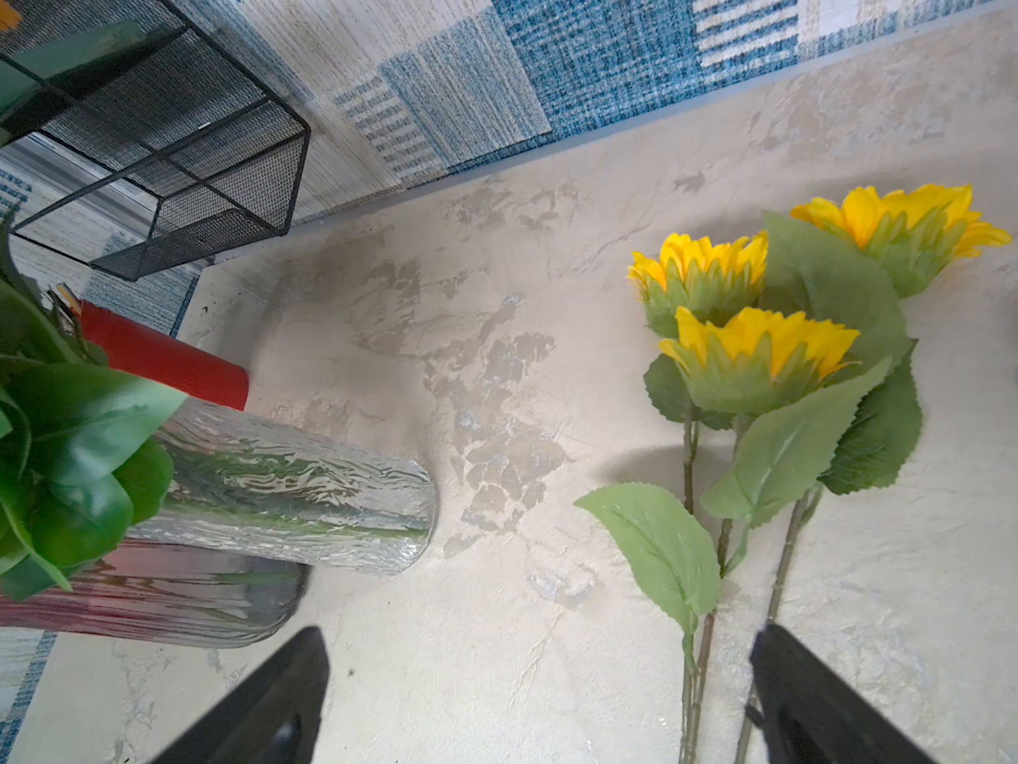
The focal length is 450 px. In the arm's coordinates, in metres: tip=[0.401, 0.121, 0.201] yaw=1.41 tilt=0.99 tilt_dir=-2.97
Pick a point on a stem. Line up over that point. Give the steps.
Stem: pixel (805, 503)
Where the gripper would land: (685, 645)
Error right in the picture: about 0.066 m
Error up in the picture: about 0.062 m
Picture right, in the arm's axes = (cos(yaw), sin(yaw)) = (cos(1.41), sin(1.41)) = (0.160, 0.987)
Picture up, in the arm's axes = (-sin(yaw), cos(yaw)) = (-0.987, 0.160)
Move = error right * picture right + error up * picture up = 0.066 * (0.160, 0.987) + 0.062 * (-0.987, 0.160) = (-0.051, 0.075) m
Target = tip + move = (0.401, 0.121) + (-0.051, 0.075) = (0.350, 0.196) m
Distance to move = sqrt((-0.051)^2 + 0.075^2) = 0.091 m
Lined up before the move (within 0.02 m)? 0.091 >= 0.02, so no
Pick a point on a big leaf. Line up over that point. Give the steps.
Big leaf: pixel (666, 543)
Where the gripper would land: (685, 645)
Error right in the picture: about -0.004 m
Error up in the picture: about 0.045 m
Picture right, in the arm's axes = (cos(yaw), sin(yaw)) = (cos(1.41), sin(1.41)) = (0.160, 0.987)
Picture up, in the arm's axes = (-sin(yaw), cos(yaw)) = (-0.987, 0.160)
Move = error right * picture right + error up * picture up = -0.004 * (0.160, 0.987) + 0.045 * (-0.987, 0.160) = (-0.045, 0.003) m
Target = tip + move = (0.401, 0.121) + (-0.045, 0.003) = (0.356, 0.124) m
Distance to move = sqrt((-0.045)^2 + 0.003^2) = 0.045 m
Lined up before the move (within 0.02 m)? 0.045 >= 0.02, so no
